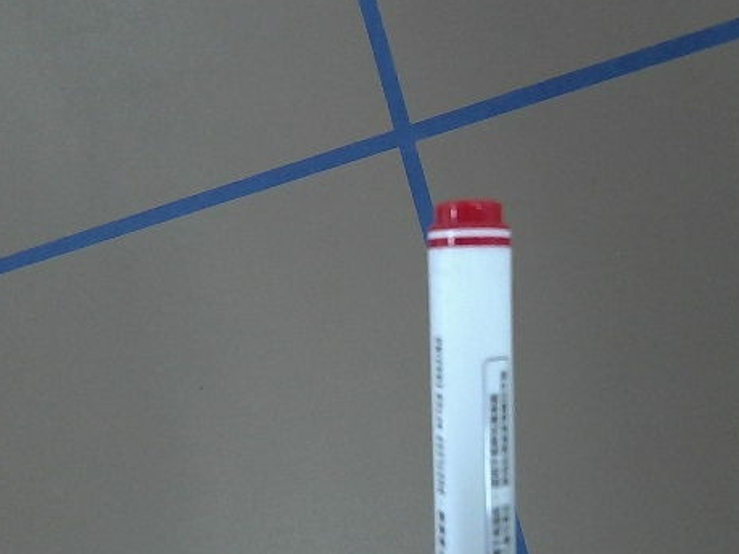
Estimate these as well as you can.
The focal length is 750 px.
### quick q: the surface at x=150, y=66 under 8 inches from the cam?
no

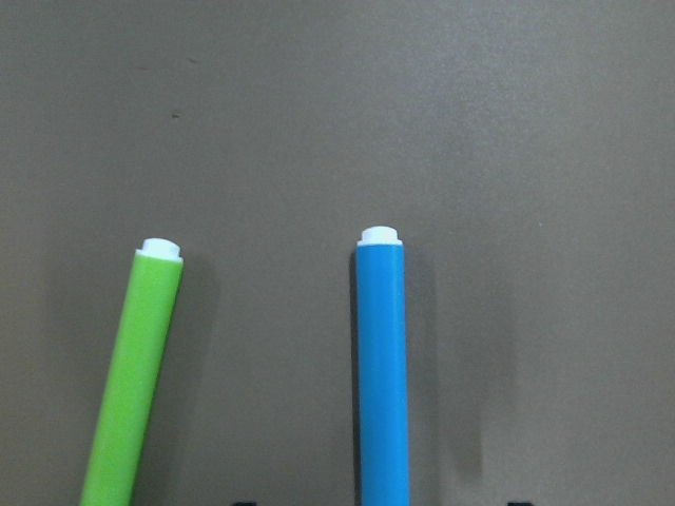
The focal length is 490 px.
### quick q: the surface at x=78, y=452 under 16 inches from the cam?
yes

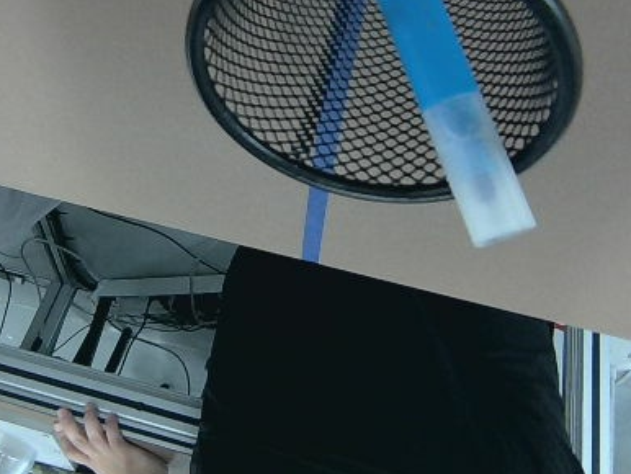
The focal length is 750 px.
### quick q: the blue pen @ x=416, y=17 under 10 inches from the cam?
yes

